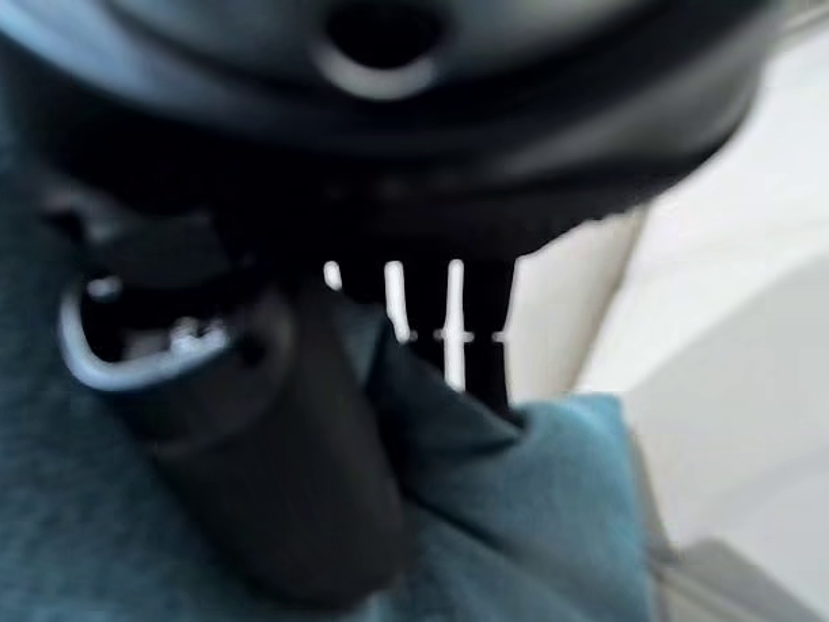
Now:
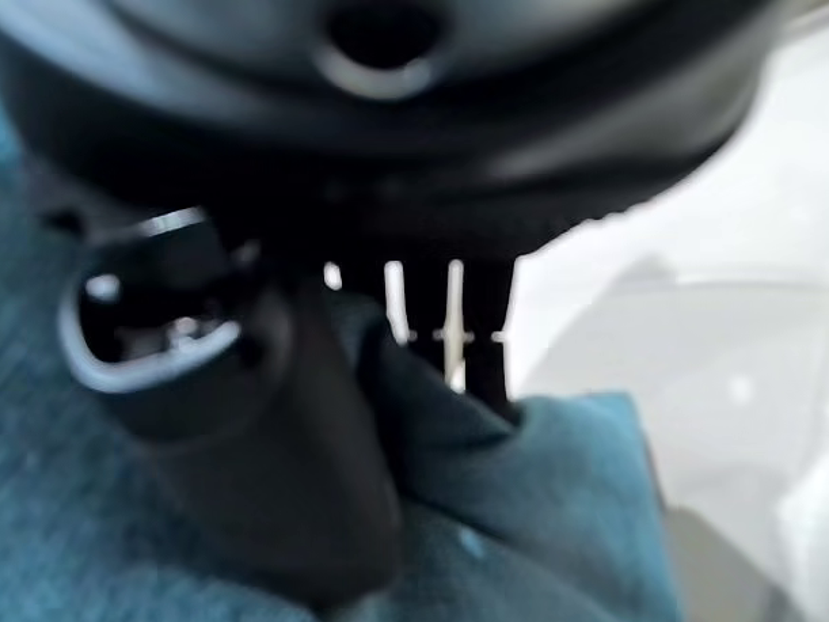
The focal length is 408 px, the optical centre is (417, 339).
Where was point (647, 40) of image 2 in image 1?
on the gripper
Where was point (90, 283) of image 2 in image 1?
moved
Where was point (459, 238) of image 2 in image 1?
on the gripper
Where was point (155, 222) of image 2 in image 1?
moved
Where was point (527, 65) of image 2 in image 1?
on the gripper
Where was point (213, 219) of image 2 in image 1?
on the gripper
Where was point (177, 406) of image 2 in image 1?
on the gripper
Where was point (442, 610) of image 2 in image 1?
moved
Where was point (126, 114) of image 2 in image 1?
on the gripper
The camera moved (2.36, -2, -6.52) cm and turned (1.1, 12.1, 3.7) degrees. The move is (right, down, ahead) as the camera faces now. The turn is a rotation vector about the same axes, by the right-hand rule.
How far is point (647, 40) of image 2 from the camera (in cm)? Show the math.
In image 1: it moves with the camera, so can't triangulate
Depth by eye ≈ 4.3 cm
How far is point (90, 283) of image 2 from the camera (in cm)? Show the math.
In image 1: it moved, so can't triangulate
Depth by eye ≈ 5.5 cm
